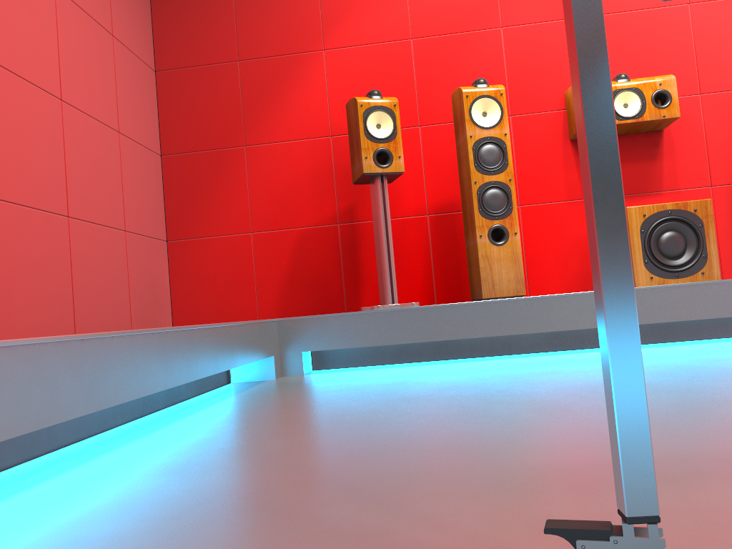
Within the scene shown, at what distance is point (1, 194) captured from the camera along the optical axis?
2.24 metres

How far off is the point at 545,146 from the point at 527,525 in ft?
9.95

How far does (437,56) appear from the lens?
3.54 m

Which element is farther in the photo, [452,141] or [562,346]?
[452,141]

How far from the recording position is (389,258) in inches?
119

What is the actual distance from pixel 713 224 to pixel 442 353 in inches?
51.4

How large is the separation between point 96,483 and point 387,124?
229 cm

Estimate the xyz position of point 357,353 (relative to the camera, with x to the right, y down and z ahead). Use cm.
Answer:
(-4, 36, 291)

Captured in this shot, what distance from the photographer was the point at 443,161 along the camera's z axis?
351cm

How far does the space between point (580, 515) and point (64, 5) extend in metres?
2.97

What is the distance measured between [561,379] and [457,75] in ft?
7.13

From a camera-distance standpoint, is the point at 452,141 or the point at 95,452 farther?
the point at 452,141

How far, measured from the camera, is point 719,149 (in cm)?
336

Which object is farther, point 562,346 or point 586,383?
point 562,346

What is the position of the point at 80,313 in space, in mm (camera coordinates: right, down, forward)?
(-1205, 164, 2675)

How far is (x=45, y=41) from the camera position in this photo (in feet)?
8.53

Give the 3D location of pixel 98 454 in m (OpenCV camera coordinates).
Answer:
(-0.56, 0.38, 1.33)

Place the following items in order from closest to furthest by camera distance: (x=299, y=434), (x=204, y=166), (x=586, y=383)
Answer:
(x=299, y=434)
(x=586, y=383)
(x=204, y=166)

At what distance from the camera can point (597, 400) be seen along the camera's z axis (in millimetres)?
1452

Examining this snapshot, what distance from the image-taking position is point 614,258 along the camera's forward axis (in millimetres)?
490

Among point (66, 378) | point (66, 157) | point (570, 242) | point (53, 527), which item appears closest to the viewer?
point (53, 527)

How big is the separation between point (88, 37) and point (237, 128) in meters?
0.92

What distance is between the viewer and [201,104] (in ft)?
12.0
